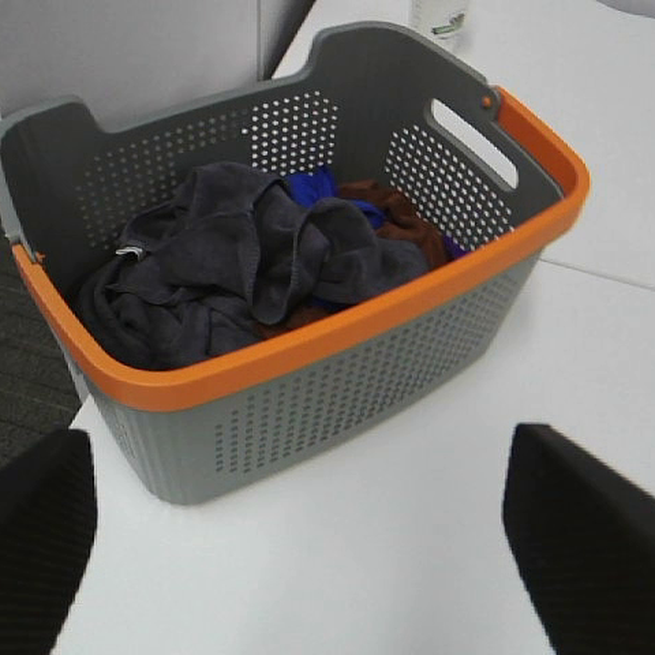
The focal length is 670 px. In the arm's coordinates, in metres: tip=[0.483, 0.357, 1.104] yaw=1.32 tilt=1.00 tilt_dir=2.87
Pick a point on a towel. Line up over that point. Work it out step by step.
Towel: at (223, 262)
Spot straight below the gripper: below the picture
Gap right in the picture ≈ -0.042 m
Gap up in the picture ≈ 0.284 m
Picture right, in the arm's axes = (cos(yaw), sin(yaw)) = (cos(1.32), sin(1.32)) = (0.248, 0.969)
Picture up, in the arm's axes = (-sin(yaw), cos(yaw)) = (-0.969, 0.248)
Move = gap right × picture right + gap up × picture up = -0.042 × (0.248, 0.969) + 0.284 × (-0.969, 0.248) = (-0.286, 0.030) m
Goal = tip + move = (0.483, 0.357) + (-0.286, 0.030) = (0.197, 0.387) m
Length of the move = √((-0.286)² + 0.030²) = 0.288 m
Lined up before the move (within 0.02 m)? 0.288 ≥ 0.02, so no
